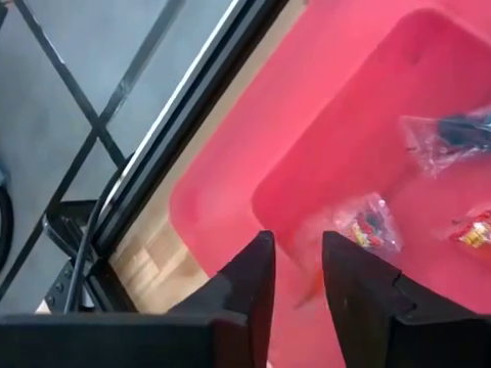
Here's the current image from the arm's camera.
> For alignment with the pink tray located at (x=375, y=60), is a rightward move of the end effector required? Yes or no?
yes
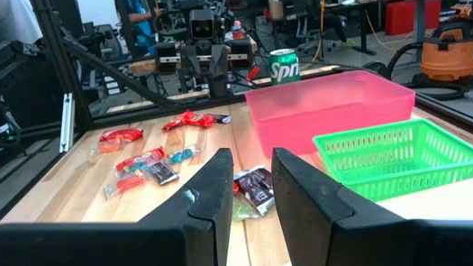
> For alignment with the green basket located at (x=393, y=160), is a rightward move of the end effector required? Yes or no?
yes
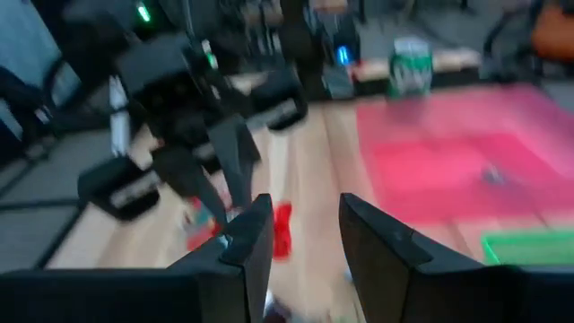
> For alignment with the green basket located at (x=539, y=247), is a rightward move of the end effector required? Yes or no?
yes
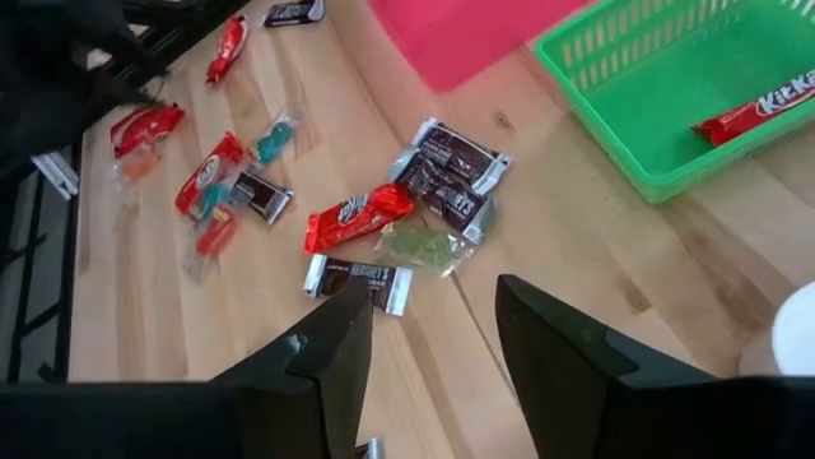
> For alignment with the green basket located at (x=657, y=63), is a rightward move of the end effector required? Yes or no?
yes
